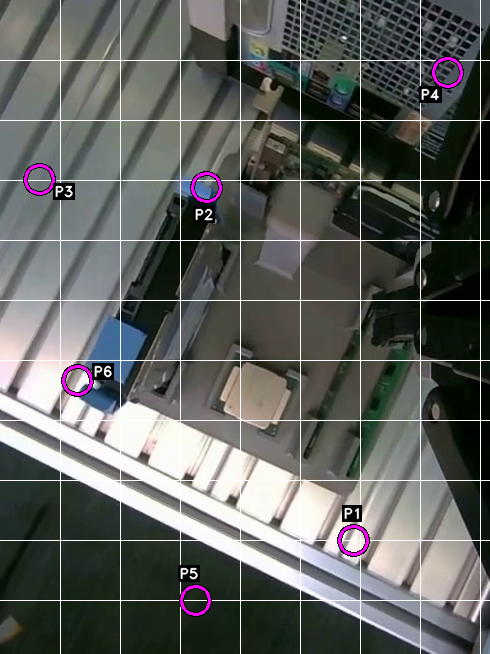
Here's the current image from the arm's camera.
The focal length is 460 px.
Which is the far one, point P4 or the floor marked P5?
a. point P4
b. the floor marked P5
b

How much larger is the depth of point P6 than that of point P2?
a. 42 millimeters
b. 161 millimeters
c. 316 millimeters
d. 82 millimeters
b

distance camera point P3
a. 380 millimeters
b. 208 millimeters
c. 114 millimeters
a

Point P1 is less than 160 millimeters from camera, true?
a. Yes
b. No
b

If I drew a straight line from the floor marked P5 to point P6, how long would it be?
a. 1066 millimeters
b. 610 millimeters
a

